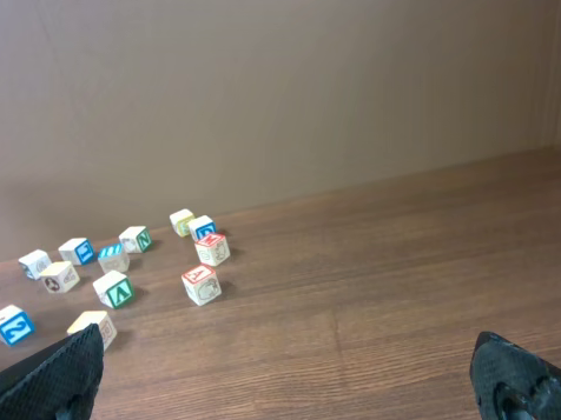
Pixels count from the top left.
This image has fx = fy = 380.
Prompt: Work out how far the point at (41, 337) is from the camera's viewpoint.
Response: 43.3cm

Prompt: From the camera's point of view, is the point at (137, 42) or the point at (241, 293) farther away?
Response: the point at (137, 42)

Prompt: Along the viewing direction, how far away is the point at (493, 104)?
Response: 60.0cm

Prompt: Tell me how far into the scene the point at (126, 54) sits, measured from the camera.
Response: 52.7cm

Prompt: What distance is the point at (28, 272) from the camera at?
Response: 55.5cm

